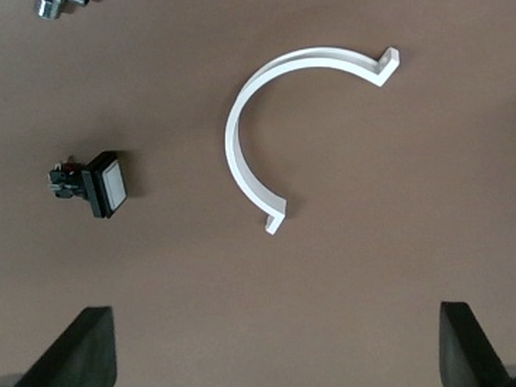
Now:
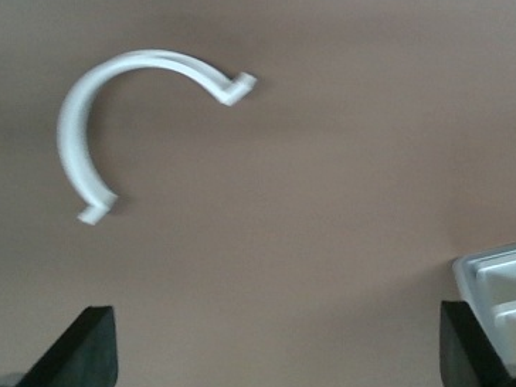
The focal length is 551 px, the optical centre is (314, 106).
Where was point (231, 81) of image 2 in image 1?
[377, 60]
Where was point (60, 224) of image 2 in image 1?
[243, 242]
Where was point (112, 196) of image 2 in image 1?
[284, 201]
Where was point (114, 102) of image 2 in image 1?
[264, 113]
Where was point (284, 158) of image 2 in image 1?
[446, 121]
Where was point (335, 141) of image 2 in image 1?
[495, 90]
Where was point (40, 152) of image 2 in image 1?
[207, 179]
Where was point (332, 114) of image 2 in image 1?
[487, 64]
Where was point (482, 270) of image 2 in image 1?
out of view
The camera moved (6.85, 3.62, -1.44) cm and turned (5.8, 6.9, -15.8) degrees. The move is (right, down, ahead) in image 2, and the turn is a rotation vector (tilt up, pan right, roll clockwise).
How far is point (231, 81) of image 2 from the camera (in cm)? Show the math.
In image 1: (377, 60)
Lens distortion: small
With the camera's turn undone = (377, 60) rotated by (-5.8, -6.9, 15.8) degrees = (313, 125)
Disparity in x = 313 - 231 = 82 px
Pixels from centre = 313 - 314 = -1 px
Depth = (focal length * move right - pixels from centre * move ahead) / disparity = (551 * 6.85 - (-1) * (-1.44)) / 82 = (3774.35 - 1.44) / 82 = 3772.91 / 82 = 46.0 cm
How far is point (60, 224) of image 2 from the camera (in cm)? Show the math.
In image 1: (243, 242)
Lens distortion: small
With the camera's turn undone = (243, 242) rotated by (-5.8, -6.9, 15.8) degrees = (127, 271)
Disparity in x = 127 - 60 = 67 px
Pixels from centre = 127 - 314 = -187 px
Depth = (focal length * move right - pixels from centre * move ahead) / disparity = (551 * 6.85 - (-187) * (-1.44)) / 67 = (3774.35 - 269.28) / 67 = 3505.07 / 67 = 52.3 cm
